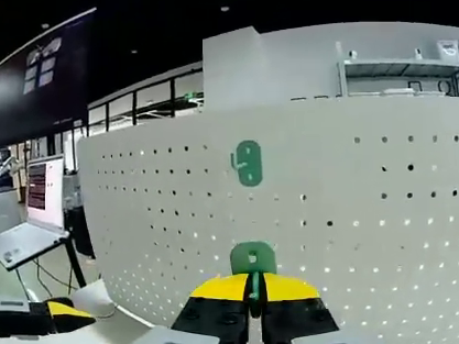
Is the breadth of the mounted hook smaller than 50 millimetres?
yes
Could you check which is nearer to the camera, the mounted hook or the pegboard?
the pegboard
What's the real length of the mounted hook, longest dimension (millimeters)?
approximately 46 millimetres
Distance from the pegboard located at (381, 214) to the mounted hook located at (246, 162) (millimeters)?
approximately 142 millimetres
